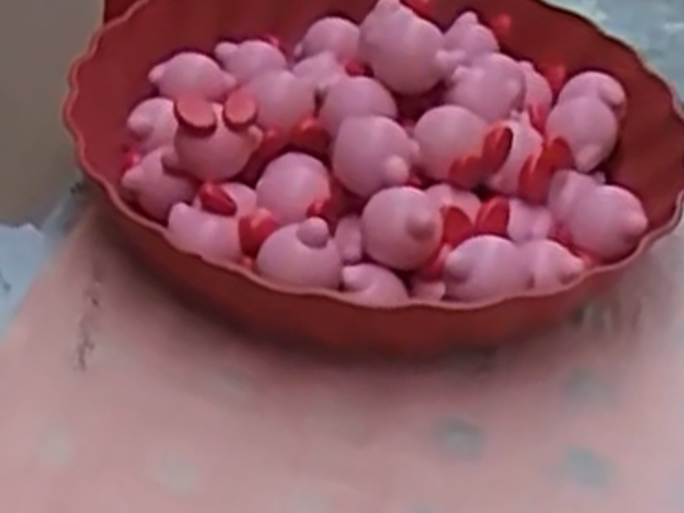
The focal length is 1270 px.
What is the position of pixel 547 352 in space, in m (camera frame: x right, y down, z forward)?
(0.078, 0.037, 0.482)

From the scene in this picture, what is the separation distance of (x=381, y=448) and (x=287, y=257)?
7.4 centimetres

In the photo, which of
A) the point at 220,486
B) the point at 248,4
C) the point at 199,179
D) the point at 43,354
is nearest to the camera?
the point at 220,486

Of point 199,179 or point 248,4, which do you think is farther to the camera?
point 248,4

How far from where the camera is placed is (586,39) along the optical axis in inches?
23.22

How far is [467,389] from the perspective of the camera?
0.46 m

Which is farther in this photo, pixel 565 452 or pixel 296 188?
pixel 296 188

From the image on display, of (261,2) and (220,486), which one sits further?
(261,2)

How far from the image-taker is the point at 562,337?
0.49 metres

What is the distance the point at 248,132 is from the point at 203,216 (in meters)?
0.04

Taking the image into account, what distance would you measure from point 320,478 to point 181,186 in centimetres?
14.4

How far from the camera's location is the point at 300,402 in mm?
445

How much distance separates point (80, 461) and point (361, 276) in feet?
0.38

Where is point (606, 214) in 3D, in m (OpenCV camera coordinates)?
(0.101, -0.016, 0.487)

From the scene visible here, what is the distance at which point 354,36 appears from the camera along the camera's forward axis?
586 millimetres

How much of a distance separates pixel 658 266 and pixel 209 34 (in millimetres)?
233

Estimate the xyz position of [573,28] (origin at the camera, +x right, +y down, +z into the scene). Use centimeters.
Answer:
(10.8, -10.6, 60.0)

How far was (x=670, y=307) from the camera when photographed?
1.672 feet

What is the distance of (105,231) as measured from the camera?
499mm

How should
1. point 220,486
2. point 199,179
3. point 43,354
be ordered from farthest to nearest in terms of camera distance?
point 199,179, point 43,354, point 220,486

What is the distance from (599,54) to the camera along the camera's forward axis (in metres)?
0.58

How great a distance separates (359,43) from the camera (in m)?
0.57

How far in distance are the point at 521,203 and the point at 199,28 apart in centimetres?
18.5
